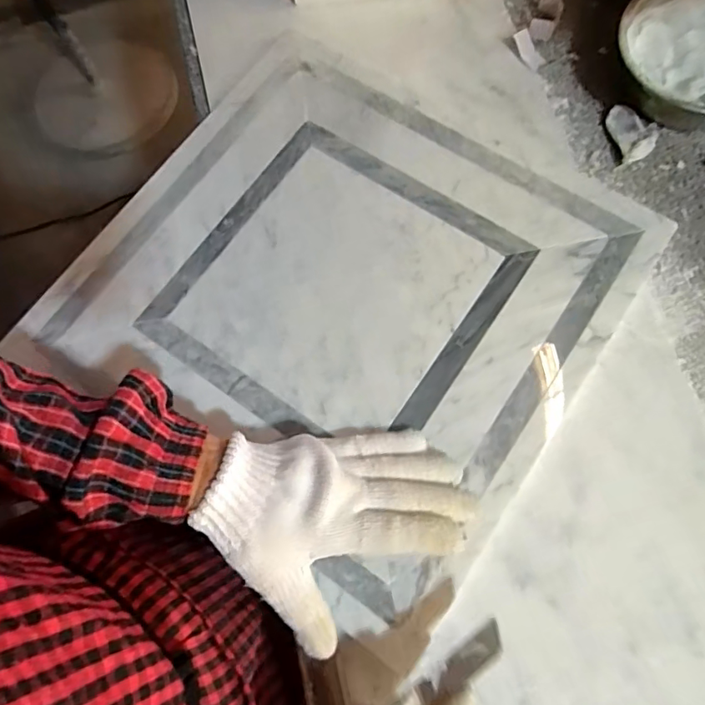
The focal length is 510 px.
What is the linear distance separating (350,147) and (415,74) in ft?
0.323

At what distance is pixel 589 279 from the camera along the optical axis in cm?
39.6

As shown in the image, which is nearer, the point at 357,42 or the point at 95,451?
the point at 95,451

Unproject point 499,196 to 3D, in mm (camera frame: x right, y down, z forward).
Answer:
(123, -130, 422)

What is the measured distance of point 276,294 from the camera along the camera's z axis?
413 millimetres

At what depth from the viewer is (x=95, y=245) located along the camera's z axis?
44.1 centimetres

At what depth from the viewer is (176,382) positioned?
15.61 inches

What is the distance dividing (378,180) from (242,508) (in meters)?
0.288

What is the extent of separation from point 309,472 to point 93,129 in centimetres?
152.7

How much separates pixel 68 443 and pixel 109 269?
19.4cm

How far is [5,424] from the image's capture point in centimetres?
27.0

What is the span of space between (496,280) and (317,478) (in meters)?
0.210

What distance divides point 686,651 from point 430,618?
171 millimetres

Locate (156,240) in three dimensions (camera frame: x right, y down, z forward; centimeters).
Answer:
(-16.5, -9.4, 43.3)

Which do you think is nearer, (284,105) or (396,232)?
(396,232)

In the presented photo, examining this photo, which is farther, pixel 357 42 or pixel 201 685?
pixel 357 42

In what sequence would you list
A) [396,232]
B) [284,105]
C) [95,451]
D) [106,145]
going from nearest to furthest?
[95,451] < [396,232] < [284,105] < [106,145]

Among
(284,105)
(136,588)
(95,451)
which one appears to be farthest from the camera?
(284,105)

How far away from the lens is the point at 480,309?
396mm

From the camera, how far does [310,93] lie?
0.465m

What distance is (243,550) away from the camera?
0.301m

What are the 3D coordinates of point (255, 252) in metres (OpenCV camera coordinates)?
(-0.081, -0.083, 0.426)

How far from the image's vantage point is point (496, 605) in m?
0.342
